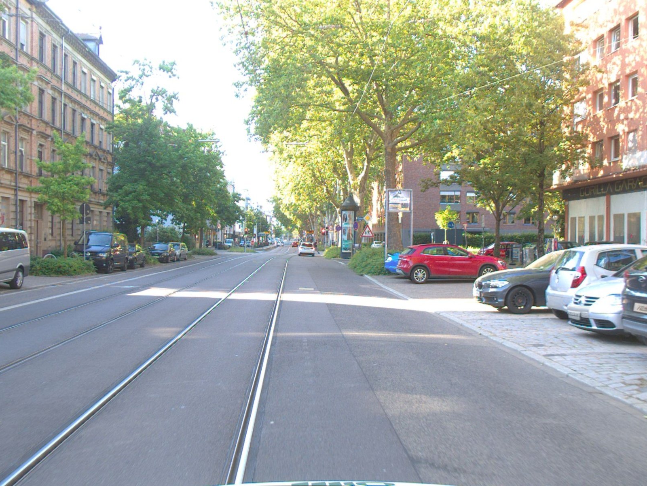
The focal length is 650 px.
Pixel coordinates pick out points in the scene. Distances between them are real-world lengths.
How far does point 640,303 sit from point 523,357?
169 cm

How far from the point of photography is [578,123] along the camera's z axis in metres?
40.1

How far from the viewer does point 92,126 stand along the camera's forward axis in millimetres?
51925

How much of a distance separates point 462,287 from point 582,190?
20704 millimetres

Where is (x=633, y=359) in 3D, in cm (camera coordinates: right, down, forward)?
(424, 153, 907)

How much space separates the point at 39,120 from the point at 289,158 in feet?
76.1

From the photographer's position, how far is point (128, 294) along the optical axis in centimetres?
1827

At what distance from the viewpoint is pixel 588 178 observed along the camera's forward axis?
38.7 m

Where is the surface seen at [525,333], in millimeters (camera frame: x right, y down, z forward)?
(3611, 1541, 11780)

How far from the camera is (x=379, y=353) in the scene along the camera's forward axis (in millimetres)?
9098

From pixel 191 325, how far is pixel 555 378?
638 centimetres

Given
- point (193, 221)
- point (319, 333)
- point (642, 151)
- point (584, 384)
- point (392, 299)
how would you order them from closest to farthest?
point (584, 384) < point (319, 333) < point (392, 299) < point (642, 151) < point (193, 221)

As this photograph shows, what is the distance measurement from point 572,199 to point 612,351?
3412cm

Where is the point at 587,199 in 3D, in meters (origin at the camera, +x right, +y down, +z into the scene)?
(15.75, -2.46, 39.27)

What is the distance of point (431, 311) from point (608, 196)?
24706mm

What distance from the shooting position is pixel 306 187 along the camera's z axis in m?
78.1

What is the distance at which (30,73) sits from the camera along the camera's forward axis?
56.5ft

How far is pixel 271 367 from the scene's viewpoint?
7993 millimetres

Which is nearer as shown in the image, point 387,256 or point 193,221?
point 387,256

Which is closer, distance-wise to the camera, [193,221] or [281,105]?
[281,105]

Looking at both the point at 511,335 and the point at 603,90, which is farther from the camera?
the point at 603,90

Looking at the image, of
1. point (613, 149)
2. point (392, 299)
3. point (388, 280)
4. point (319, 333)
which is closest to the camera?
point (319, 333)

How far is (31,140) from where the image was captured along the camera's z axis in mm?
38985
